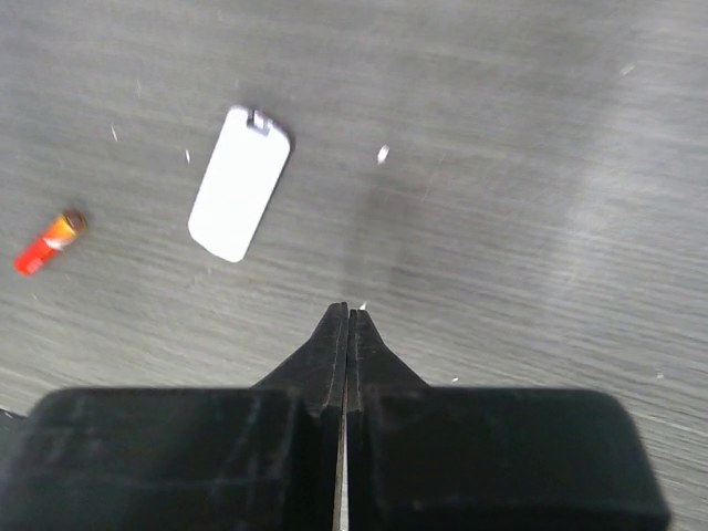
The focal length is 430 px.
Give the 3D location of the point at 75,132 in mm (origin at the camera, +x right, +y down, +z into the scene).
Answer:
(-120, -57, 184)

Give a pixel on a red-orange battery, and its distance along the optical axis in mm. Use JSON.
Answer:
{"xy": [48, 242], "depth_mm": 195}

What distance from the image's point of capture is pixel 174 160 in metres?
0.179

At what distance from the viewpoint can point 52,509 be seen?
0.093 feet

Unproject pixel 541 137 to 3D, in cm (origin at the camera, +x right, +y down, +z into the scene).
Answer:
(6.3, -4.3, 14.6)

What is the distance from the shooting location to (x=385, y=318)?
180 mm

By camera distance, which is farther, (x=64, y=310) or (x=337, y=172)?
(x=64, y=310)

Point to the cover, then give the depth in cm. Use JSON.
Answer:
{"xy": [239, 188], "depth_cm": 17.3}

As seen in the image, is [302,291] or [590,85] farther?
[302,291]

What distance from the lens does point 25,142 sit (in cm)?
19.1

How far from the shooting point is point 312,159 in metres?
0.166

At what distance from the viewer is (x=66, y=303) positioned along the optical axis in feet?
0.709

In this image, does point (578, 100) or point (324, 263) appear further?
point (324, 263)

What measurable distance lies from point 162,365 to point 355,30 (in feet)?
0.577

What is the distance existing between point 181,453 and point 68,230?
19.9cm

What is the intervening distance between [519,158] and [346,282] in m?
0.080

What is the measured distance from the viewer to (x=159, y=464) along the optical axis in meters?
0.030

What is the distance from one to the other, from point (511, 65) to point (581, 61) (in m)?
0.021

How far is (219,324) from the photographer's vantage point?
0.199 meters
